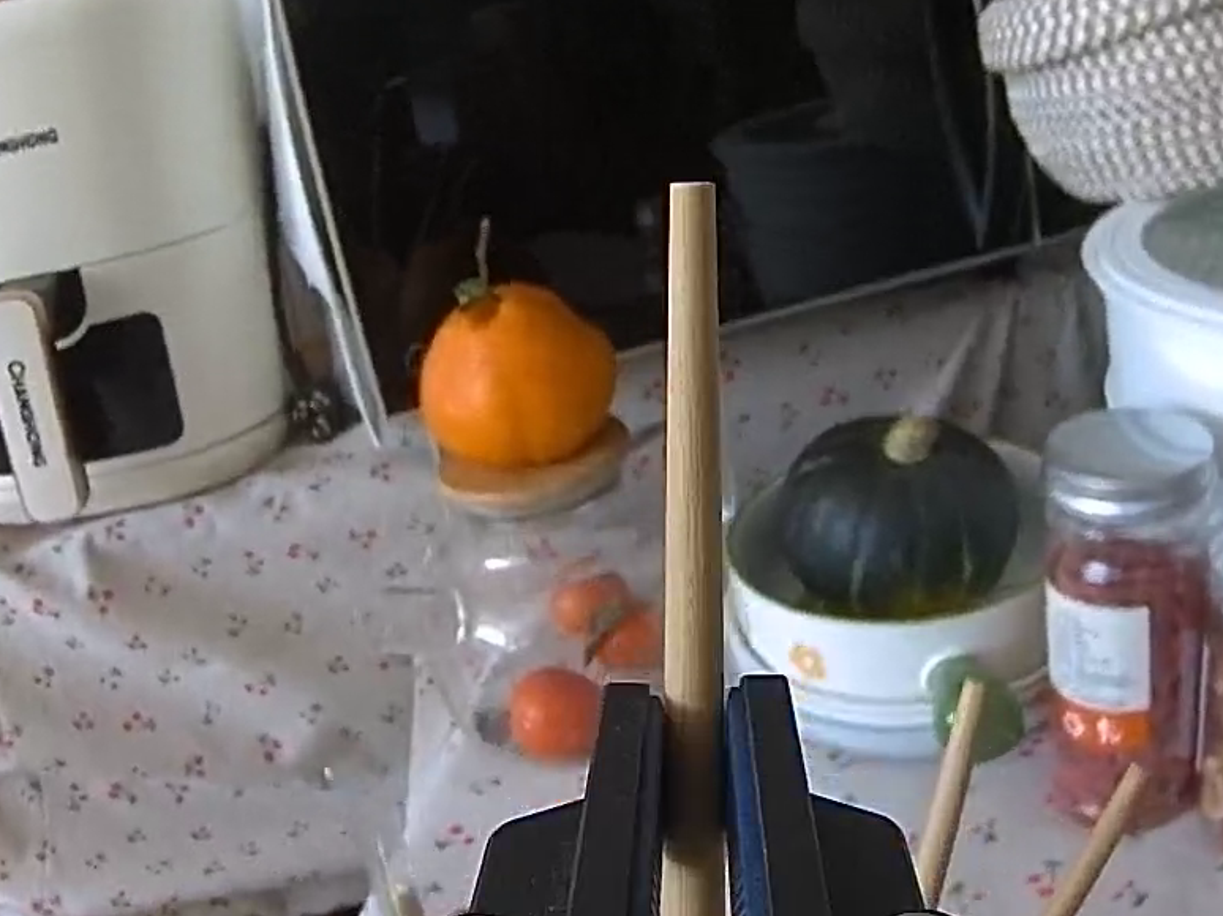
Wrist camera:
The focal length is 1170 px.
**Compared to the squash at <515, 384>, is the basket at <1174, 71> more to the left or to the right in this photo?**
right

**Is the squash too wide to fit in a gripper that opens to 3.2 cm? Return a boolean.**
true

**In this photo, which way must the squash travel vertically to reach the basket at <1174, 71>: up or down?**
up

